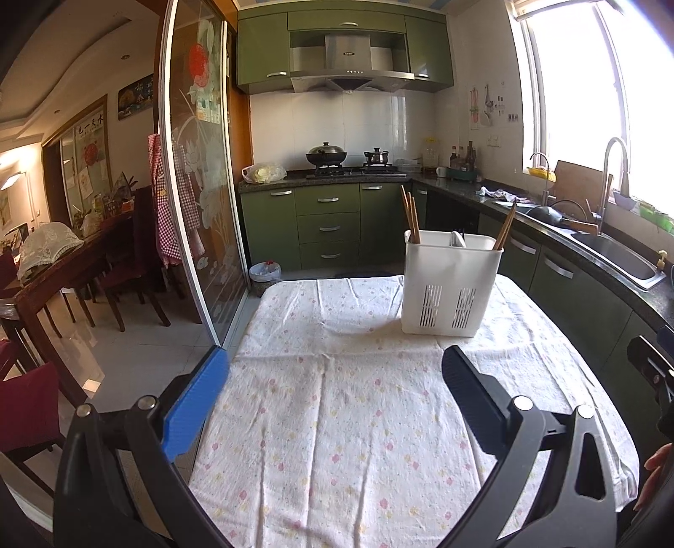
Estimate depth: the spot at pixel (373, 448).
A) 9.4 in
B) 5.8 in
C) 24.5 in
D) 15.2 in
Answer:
A
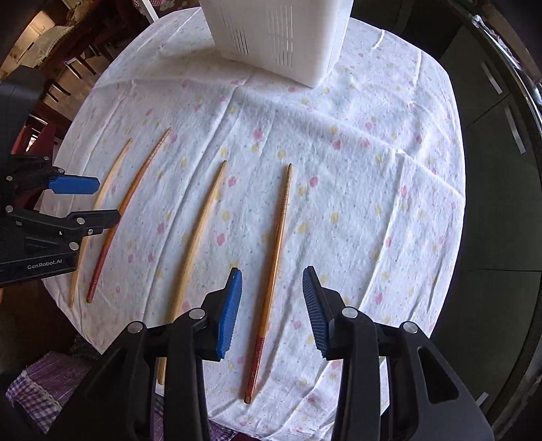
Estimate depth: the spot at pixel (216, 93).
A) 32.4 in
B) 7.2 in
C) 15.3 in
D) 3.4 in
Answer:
B
